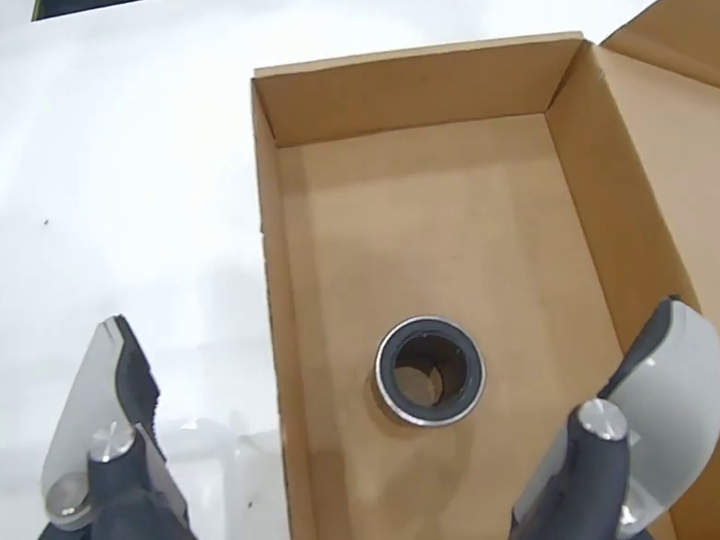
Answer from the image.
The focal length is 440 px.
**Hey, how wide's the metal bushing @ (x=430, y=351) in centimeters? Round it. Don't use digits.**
Five centimetres

